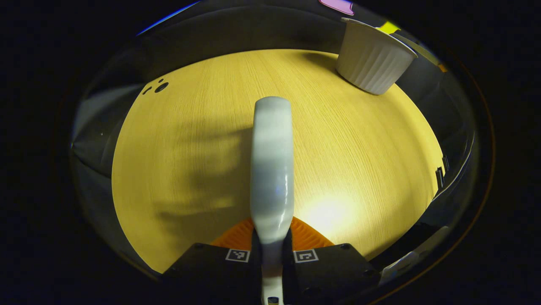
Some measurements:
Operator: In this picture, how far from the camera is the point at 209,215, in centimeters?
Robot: 16.3 cm.
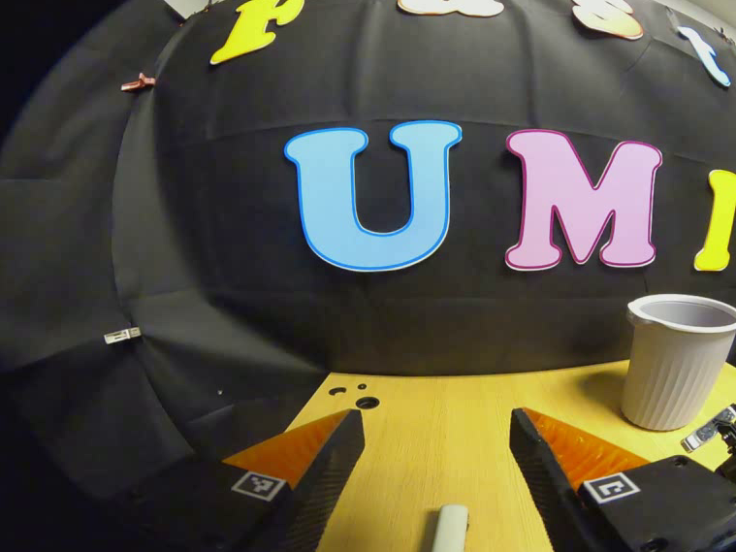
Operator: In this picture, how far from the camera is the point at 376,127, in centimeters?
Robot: 45.8 cm.
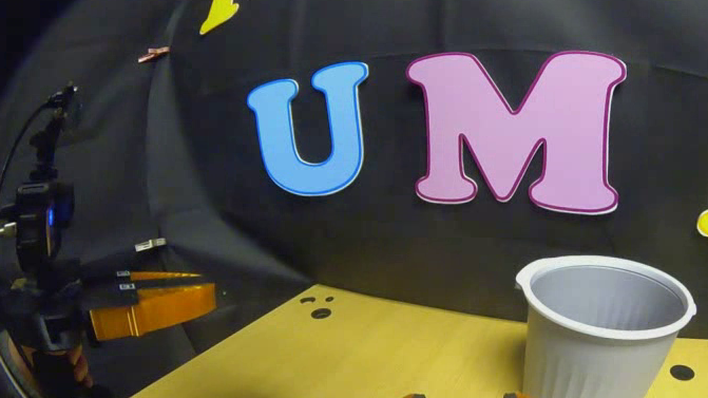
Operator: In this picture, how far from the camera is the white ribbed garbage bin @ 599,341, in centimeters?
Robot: 20.2 cm.
